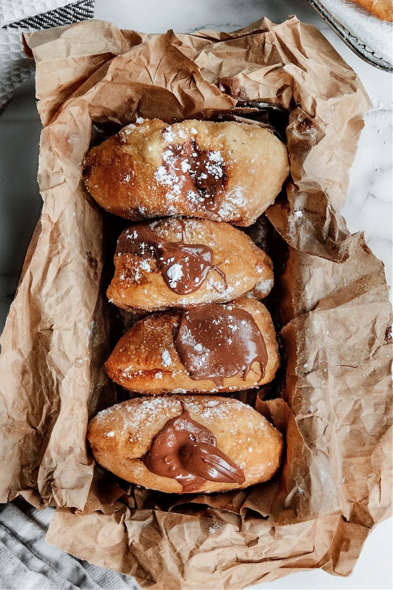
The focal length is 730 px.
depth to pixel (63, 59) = 13 inches
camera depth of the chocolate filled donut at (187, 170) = 14 inches
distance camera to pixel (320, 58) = 14 inches
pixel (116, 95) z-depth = 14 inches
